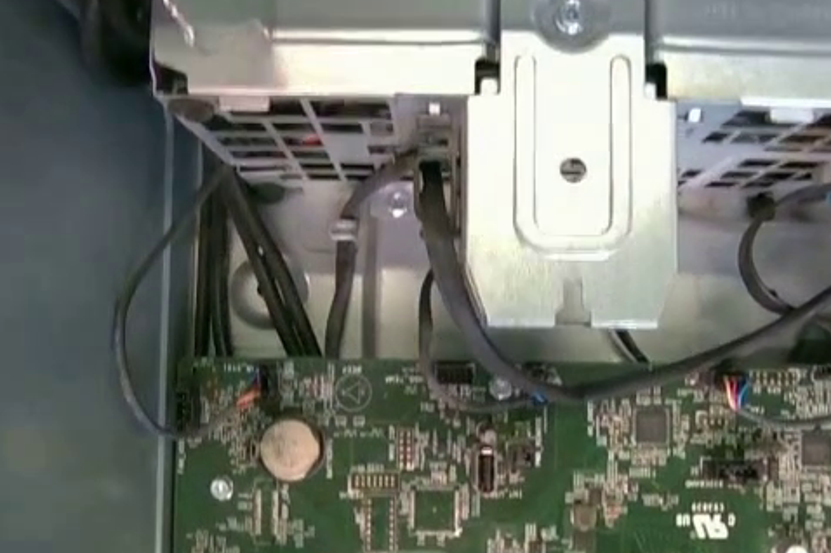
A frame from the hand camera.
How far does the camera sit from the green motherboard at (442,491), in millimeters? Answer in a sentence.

The green motherboard at (442,491) sits 238 millimeters from the camera.

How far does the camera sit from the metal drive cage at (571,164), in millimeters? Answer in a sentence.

The metal drive cage at (571,164) sits 161 millimeters from the camera.

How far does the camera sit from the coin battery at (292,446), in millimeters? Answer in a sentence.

The coin battery at (292,446) sits 231 millimeters from the camera.

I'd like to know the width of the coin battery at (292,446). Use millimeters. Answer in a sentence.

The real-world width of the coin battery at (292,446) is close to 21 millimeters.

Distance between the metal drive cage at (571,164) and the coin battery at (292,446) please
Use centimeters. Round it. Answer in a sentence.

A straight line from the metal drive cage at (571,164) to the coin battery at (292,446) would be 13 centimeters long.

